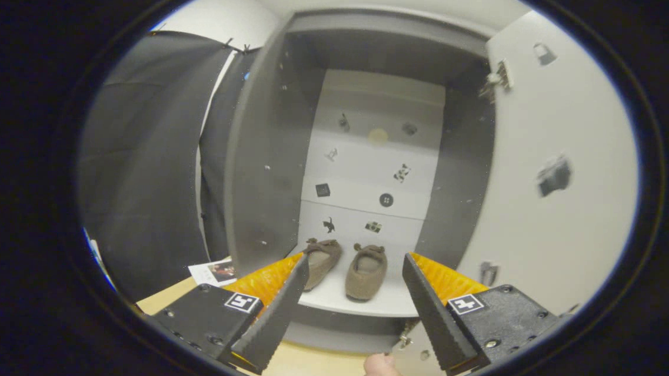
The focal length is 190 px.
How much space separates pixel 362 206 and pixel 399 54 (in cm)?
43.3

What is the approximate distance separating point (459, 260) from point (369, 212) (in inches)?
11.47

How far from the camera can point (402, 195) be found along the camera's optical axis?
478mm

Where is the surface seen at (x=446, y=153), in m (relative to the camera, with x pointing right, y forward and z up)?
(0.263, 0.393, 0.096)

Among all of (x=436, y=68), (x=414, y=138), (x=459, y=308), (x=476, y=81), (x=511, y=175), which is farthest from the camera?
(x=414, y=138)

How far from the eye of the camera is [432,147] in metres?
0.450

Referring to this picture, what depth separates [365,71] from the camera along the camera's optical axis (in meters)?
0.451

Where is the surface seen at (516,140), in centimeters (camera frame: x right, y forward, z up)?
(20.0, 13.5, 6.3)

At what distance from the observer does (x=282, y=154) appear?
0.356 meters

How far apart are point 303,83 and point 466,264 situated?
48.0 centimetres

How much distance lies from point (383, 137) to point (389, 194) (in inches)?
6.71

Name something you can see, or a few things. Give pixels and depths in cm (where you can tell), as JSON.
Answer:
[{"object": "paper sheet", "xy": [216, 271], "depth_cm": 60.2}, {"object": "cabinet door", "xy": [555, 204]}, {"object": "wooden floor", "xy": [302, 368]}]

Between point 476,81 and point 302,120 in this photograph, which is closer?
point 476,81

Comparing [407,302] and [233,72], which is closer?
[407,302]

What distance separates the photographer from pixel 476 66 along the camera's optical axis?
21.8 centimetres

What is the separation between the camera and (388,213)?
0.489 meters

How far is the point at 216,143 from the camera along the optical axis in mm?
843

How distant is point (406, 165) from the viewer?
0.470m
